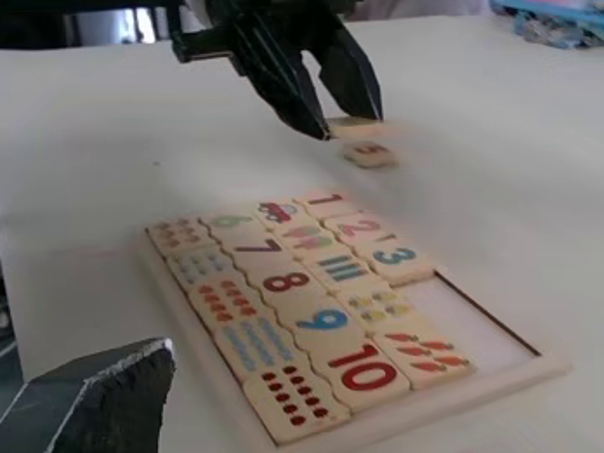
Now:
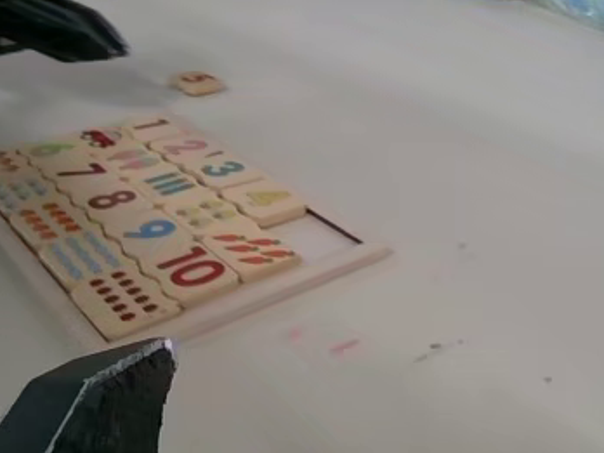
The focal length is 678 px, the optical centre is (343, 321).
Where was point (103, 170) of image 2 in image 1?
[278, 248]
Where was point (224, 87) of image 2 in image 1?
[397, 162]
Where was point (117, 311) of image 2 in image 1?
[287, 412]
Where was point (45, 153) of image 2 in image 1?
[225, 225]
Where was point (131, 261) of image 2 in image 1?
[302, 355]
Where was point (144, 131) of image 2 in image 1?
[319, 206]
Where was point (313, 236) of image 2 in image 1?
[488, 343]
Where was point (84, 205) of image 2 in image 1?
[259, 286]
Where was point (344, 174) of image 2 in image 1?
[519, 269]
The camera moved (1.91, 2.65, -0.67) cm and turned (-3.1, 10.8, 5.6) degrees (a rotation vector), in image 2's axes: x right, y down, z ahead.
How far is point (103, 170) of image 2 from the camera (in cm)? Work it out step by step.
Same point in image 1: (278, 248)
Lens distortion: small
With the camera's turn undone = (278, 248) rotated by (3.1, -10.8, -5.6) degrees = (135, 221)
Disparity in y = 221 - 170 = 51 px
Pixels from centre = 221 - 321 = -100 px
Depth = (focal length · move down - pixels from centre · move ahead) / disparity = (678 · 2.65 - (-100) · (-0.67)) / 51 = (1796.7 - 67) / 51 = 1729.7 / 51 = 33.9 cm
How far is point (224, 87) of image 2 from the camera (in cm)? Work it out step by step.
Same point in image 1: (397, 162)
Lens distortion: small
With the camera's turn undone = (397, 162) rotated by (3.1, -10.8, -5.6) degrees = (251, 124)
Disparity in y = 124 - 87 = 37 px
Pixels from centre = 124 - 321 = -197 px
Depth = (focal length · move down - pixels from centre · move ahead) / disparity = (678 · 2.65 - (-197) · (-0.67)) / 37 = (1796.7 - 131.99) / 37 = 1664.71 / 37 = 45.0 cm
